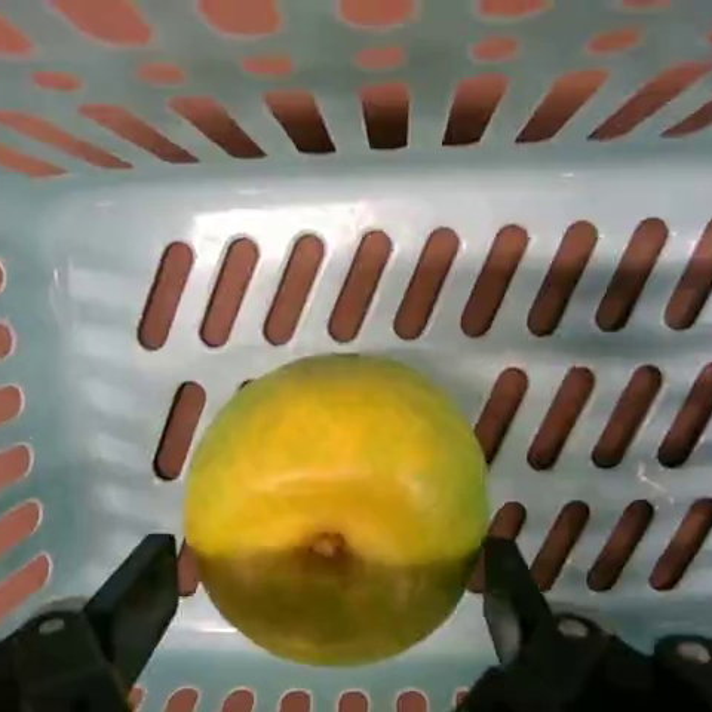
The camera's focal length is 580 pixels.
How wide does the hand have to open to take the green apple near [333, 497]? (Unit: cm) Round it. Around 7 centimeters across.
